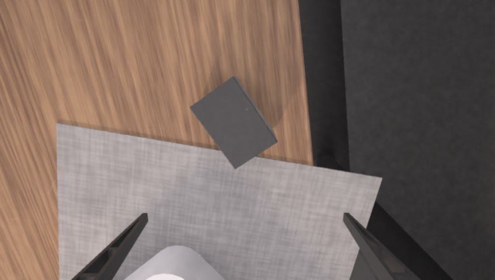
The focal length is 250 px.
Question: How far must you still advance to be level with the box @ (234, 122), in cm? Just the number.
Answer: 7.8

